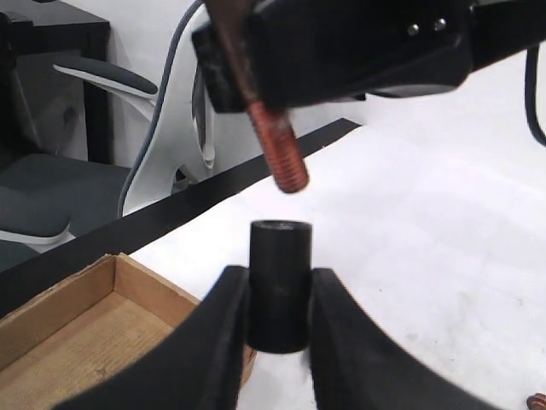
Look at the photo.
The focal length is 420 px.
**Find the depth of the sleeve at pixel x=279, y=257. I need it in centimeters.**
11.1

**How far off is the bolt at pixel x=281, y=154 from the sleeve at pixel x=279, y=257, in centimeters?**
2.8

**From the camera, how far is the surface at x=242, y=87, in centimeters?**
9.5

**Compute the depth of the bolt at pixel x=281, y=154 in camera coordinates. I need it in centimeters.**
10.2

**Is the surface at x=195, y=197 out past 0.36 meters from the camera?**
yes

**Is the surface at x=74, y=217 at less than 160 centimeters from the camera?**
yes

